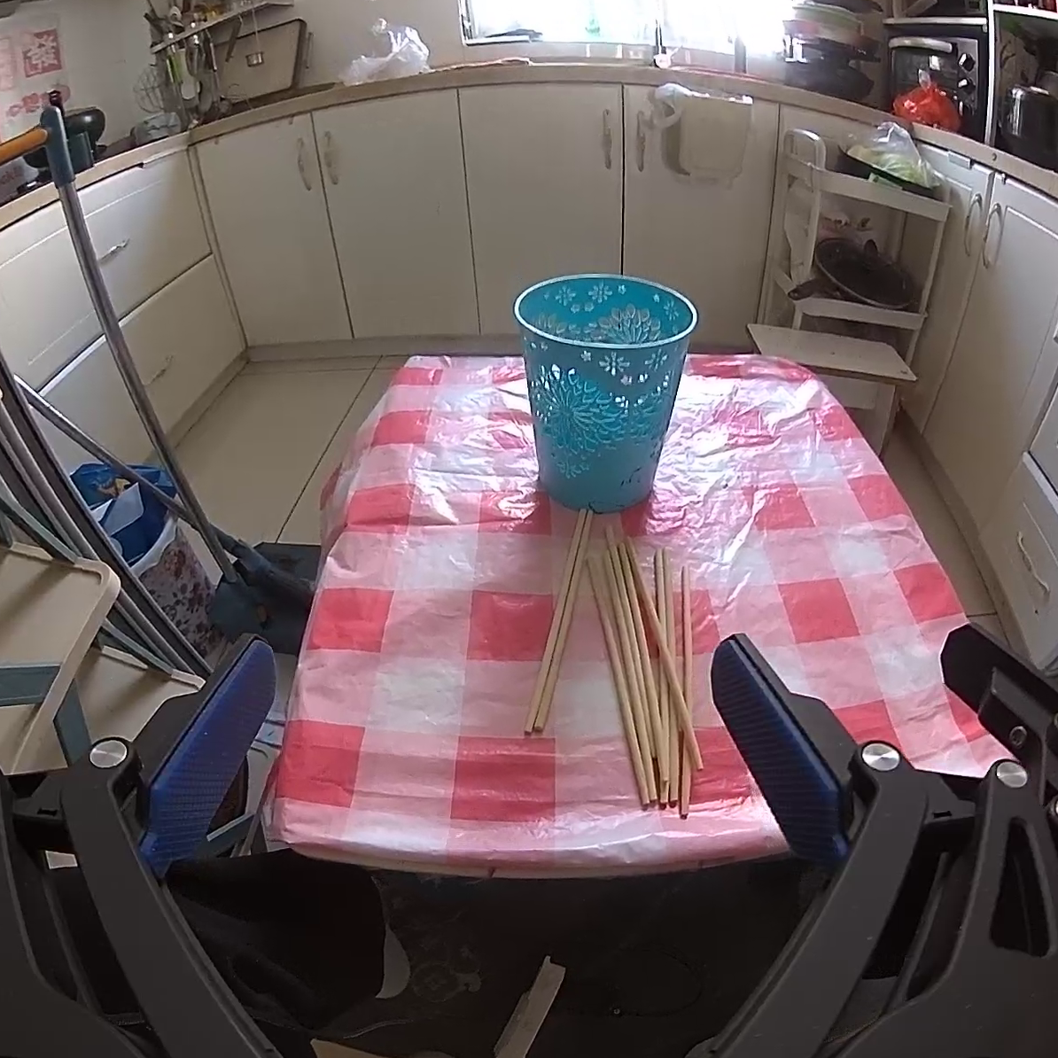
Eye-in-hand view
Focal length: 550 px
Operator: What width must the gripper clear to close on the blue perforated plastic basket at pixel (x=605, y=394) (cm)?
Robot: I'd say 10.9 centimeters.
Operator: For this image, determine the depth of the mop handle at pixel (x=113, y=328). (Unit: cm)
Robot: The depth is 44.7 centimeters.
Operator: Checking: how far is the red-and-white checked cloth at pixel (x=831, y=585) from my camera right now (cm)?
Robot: Estimated at 35.8 centimeters.
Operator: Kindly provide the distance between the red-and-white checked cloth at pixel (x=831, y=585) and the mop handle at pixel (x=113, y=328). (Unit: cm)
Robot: Straight line: 69.9 centimeters.
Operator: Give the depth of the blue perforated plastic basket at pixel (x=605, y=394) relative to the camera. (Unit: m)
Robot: About 0.355 meters.
